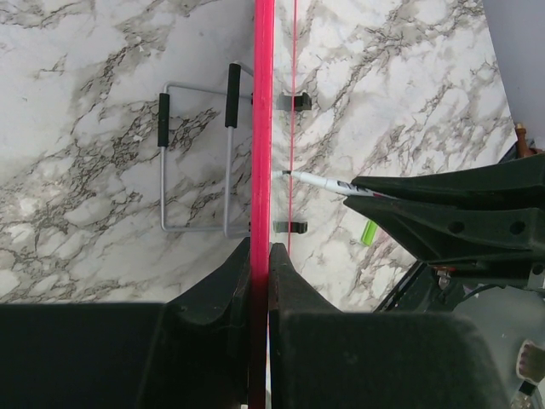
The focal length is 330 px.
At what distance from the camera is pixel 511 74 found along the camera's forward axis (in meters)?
0.66

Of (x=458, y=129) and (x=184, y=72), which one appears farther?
(x=458, y=129)

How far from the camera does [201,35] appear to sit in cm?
35.2

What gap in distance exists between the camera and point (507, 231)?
0.585ft

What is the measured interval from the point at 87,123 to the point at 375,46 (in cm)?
39.4

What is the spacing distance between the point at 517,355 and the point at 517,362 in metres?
0.02

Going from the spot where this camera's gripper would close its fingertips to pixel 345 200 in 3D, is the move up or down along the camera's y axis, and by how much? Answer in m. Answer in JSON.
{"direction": "up", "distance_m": 0.025}

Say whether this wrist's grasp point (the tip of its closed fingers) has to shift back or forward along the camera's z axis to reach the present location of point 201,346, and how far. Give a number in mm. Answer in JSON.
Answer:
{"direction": "back", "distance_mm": 101}

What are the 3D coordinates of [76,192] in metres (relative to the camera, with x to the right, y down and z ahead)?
(-0.186, -0.015, 0.310)

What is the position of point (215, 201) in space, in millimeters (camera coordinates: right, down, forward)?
(-67, -8, 377)

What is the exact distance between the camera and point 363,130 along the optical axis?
0.48 m

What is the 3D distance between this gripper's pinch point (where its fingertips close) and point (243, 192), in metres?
0.25

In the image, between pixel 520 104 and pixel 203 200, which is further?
pixel 520 104

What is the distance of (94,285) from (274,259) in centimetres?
28.1

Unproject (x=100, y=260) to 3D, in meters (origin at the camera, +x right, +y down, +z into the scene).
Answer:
(-0.171, 0.051, 0.325)

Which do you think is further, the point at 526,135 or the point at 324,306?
the point at 526,135

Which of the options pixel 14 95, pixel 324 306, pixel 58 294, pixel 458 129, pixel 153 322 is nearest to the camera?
pixel 153 322

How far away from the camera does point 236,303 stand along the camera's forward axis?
0.257ft

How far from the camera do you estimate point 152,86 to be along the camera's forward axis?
1.093 feet

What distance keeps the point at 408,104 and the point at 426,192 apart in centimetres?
35.1

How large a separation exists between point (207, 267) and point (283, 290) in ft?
1.00

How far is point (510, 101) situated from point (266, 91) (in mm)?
802

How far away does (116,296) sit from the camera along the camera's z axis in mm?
334

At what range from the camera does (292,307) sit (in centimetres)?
7.6

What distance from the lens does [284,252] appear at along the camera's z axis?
0.12 m

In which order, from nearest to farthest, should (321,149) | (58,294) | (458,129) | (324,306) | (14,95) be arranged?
(324,306)
(14,95)
(58,294)
(321,149)
(458,129)

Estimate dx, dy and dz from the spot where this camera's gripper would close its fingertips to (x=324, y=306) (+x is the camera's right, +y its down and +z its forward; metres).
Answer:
(0.018, 0.004, -0.073)
